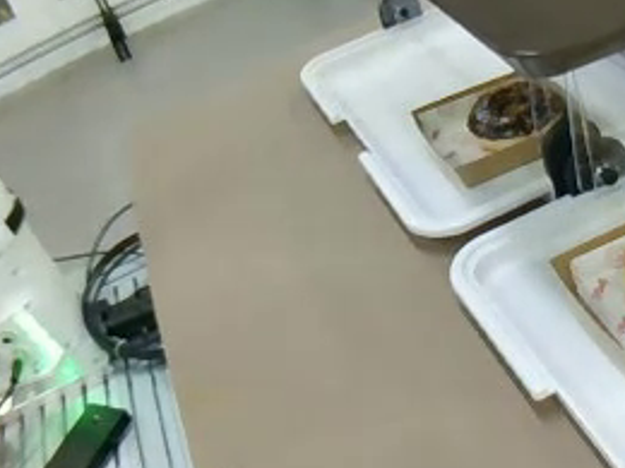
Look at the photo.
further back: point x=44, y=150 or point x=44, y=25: point x=44, y=25
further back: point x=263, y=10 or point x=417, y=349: point x=263, y=10
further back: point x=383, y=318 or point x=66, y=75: point x=66, y=75
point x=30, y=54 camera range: 4.3 meters
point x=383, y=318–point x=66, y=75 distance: 3.9 meters
